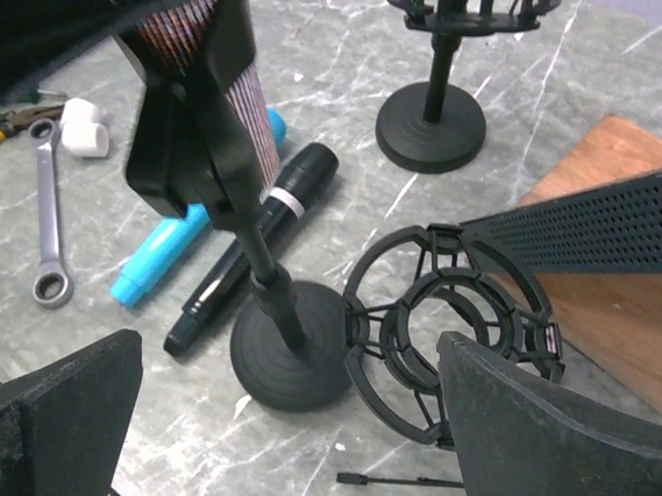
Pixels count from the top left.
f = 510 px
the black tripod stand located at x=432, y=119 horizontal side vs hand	right
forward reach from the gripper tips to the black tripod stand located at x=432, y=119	35.8 centimeters
